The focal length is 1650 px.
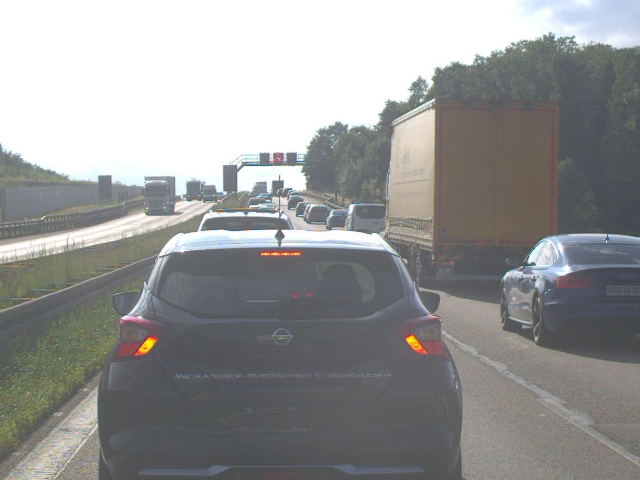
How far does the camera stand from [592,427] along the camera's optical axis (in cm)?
1228

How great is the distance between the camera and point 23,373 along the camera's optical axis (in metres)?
13.5

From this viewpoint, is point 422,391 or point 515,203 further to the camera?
point 515,203

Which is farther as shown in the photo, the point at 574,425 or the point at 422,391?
the point at 574,425

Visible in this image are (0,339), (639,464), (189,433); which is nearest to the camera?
(189,433)

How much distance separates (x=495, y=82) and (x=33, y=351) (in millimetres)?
19942

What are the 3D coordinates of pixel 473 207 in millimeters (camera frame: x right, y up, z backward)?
(3144, 653, -33632)

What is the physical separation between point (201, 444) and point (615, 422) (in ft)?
18.8

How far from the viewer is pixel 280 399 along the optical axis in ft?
24.6

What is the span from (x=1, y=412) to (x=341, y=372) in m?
4.94

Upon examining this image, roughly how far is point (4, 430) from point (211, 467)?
3.69 meters

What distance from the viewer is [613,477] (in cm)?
990

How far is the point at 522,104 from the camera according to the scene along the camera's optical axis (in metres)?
33.6

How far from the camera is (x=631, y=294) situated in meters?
19.3

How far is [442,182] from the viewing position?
34.6m

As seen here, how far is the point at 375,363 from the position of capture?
7647mm

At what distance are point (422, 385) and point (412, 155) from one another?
2615 cm

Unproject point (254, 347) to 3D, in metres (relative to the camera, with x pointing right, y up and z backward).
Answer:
(-0.28, -0.47, -7.20)

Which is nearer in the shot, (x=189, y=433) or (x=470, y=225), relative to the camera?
(x=189, y=433)

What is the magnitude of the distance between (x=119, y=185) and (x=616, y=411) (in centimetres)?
680

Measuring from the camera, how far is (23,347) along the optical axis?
14776mm

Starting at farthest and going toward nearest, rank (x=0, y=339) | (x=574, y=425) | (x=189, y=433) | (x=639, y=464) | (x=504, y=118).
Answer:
(x=504, y=118)
(x=0, y=339)
(x=574, y=425)
(x=639, y=464)
(x=189, y=433)

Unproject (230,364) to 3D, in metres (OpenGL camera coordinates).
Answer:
(-0.39, -0.54, -7.16)
